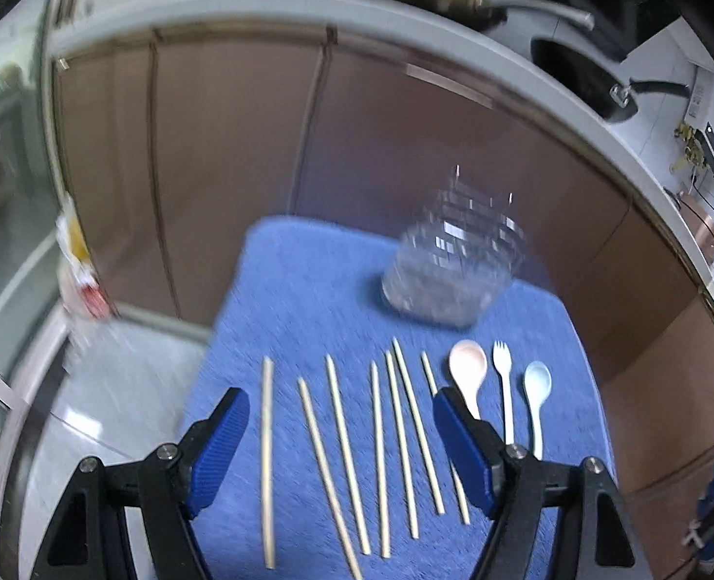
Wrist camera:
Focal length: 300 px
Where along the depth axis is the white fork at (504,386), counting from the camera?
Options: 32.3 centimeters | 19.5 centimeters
32.3 centimeters
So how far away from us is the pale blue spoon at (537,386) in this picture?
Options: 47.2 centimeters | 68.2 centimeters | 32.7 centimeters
32.7 centimeters
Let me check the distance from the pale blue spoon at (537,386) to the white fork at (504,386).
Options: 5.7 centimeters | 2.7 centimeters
5.7 centimeters
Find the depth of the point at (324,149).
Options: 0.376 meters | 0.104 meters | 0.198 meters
0.376 meters
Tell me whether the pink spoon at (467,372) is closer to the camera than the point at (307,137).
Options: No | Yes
Yes
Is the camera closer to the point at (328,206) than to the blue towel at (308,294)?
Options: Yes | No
No
